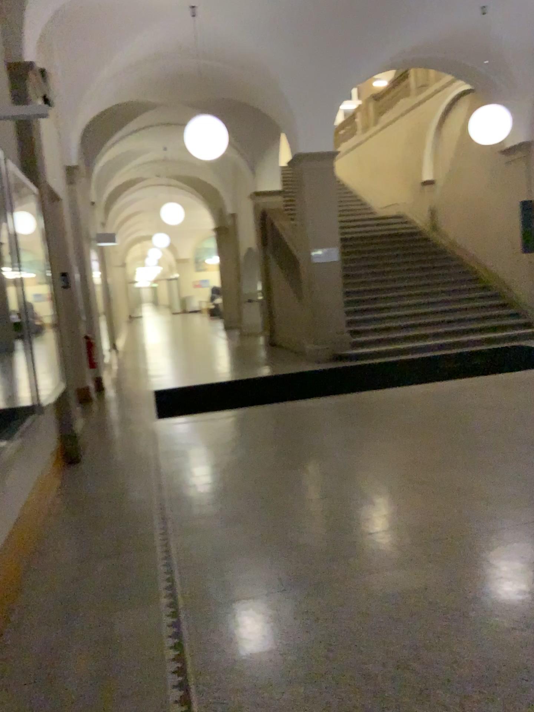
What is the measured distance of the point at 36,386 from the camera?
360cm

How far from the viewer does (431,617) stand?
2355 millimetres

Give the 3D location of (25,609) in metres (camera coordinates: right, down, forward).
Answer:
(-1.08, 1.17, 2.67)

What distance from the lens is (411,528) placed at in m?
3.17

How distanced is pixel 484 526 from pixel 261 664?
1.54m

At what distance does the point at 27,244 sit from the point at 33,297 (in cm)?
33

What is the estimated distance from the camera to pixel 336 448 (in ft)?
16.2

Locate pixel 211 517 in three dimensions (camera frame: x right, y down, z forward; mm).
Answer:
(-324, 1008, 3551)

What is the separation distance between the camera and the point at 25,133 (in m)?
4.71

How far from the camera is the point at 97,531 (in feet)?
11.4

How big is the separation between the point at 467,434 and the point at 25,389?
3.38 meters

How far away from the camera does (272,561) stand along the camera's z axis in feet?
9.59

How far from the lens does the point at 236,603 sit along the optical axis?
8.43 ft

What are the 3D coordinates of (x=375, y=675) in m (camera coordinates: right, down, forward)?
(0.38, 1.12, 2.04)

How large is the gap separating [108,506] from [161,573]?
1109 millimetres

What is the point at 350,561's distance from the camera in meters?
2.86

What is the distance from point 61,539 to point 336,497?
1.65 meters

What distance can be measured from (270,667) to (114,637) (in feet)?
2.25
